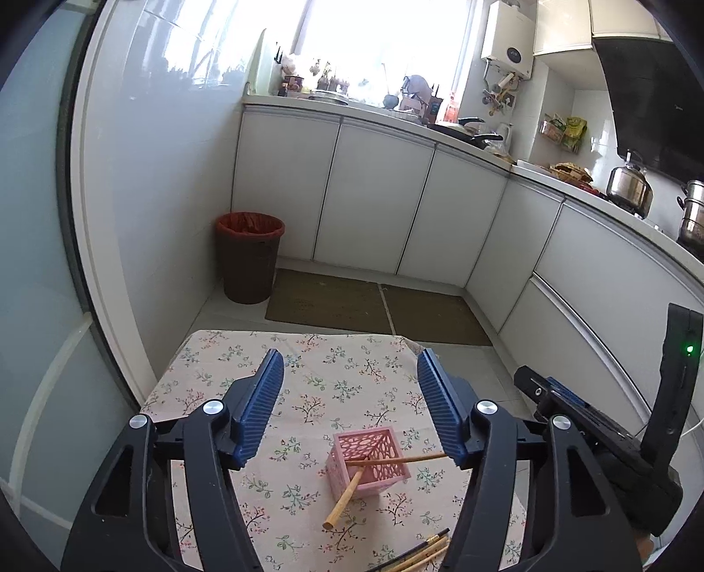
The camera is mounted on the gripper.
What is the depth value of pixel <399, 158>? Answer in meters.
roughly 1.008 meters
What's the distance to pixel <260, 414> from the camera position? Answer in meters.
roughly 0.081 meters
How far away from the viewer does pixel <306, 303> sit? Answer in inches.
roughly 43.4 inches
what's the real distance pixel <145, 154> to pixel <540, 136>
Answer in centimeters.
roughly 180.5 centimeters
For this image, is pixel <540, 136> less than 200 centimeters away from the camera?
yes
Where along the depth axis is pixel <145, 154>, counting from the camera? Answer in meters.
roughly 0.383 meters
